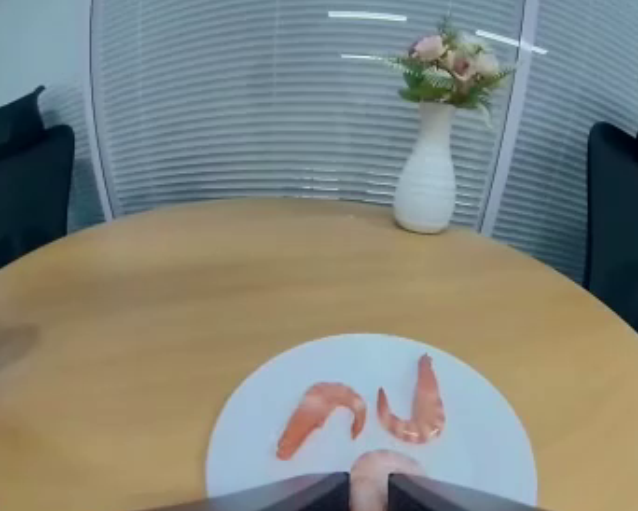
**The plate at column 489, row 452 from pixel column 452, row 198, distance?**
40.6 centimeters

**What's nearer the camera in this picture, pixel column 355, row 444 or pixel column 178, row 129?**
pixel column 355, row 444

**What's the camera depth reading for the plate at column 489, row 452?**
9.2 centimeters

